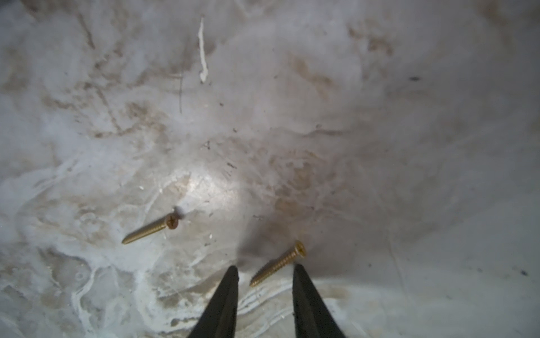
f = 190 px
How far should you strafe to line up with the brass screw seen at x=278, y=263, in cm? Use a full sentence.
For the fingers to line up with the brass screw seen at x=278, y=263, the hand should shift 0.7 centimeters to the right.
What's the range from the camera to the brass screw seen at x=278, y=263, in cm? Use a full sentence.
Along the camera's viewing axis, the brass screw seen at x=278, y=263 is 9.7 centimeters out.
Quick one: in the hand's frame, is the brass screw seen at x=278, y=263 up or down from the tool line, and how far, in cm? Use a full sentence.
The up/down offset of the brass screw seen at x=278, y=263 from the tool axis, in the gripper's own frame, is 0.3 centimeters up.
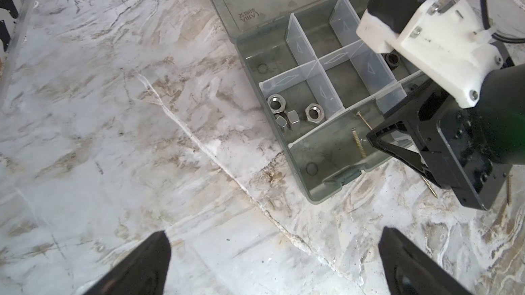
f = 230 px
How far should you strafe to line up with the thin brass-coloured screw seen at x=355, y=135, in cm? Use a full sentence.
For the fingers to line up with the thin brass-coloured screw seen at x=355, y=135, the hand should shift 10.9 centimeters to the right.
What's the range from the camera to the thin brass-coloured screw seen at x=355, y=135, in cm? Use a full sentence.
Along the camera's viewing axis, the thin brass-coloured screw seen at x=355, y=135 is 30.2 centimeters out.
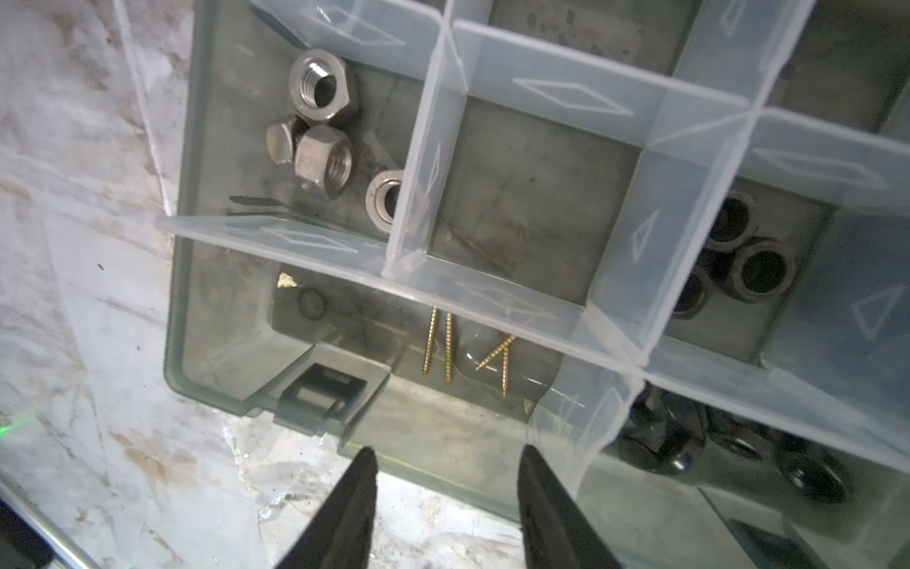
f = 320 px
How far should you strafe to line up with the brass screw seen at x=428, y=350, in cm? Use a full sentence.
For the fingers to line up with the brass screw seen at x=428, y=350, the hand should shift 0.8 centimeters to the left.
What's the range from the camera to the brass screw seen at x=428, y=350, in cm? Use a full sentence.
Along the camera's viewing axis, the brass screw seen at x=428, y=350 is 15.3 centimeters out.
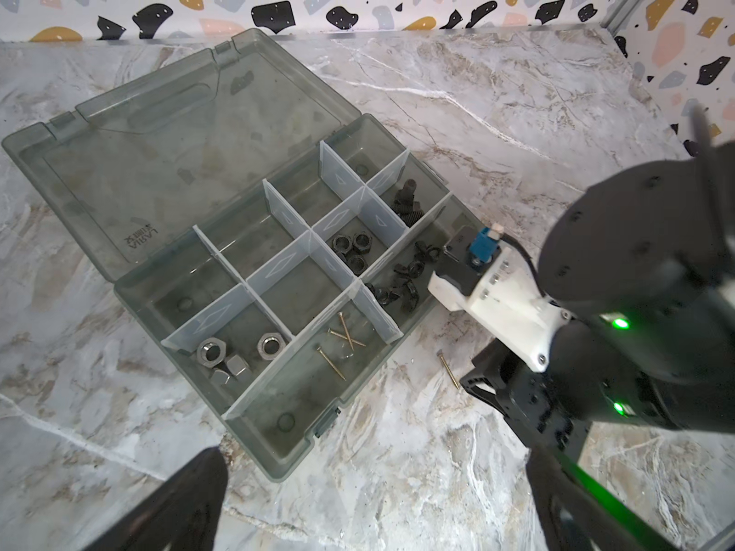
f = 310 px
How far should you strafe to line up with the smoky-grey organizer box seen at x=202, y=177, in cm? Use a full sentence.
For the fingers to line up with the smoky-grey organizer box, the hand should shift 18.9 centimeters to the left.
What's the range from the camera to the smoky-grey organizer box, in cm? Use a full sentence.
Along the camera's viewing axis, the smoky-grey organizer box is 33.9 centimeters out.
